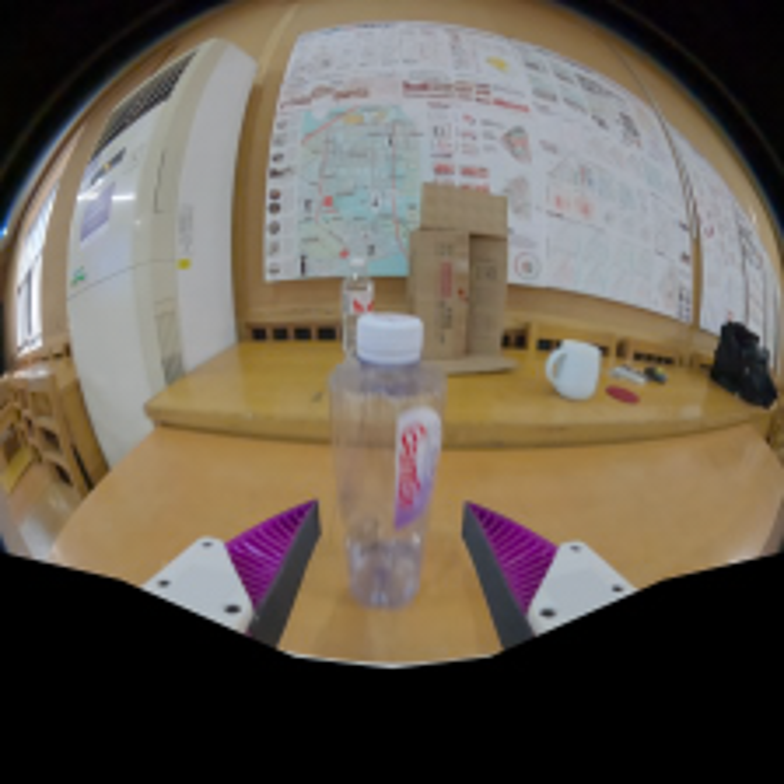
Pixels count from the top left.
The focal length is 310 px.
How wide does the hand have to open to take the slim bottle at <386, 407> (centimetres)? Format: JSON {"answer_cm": 5.4}
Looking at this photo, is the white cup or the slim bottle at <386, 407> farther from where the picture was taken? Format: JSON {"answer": "white cup"}
